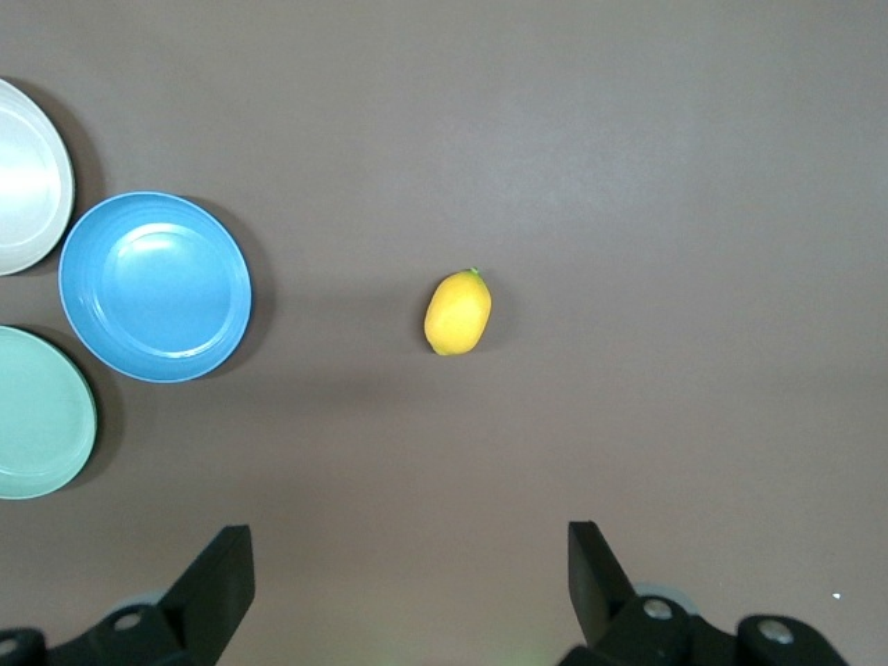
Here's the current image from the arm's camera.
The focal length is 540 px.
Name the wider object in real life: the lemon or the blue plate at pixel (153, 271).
blue plate

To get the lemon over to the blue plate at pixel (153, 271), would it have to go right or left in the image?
left

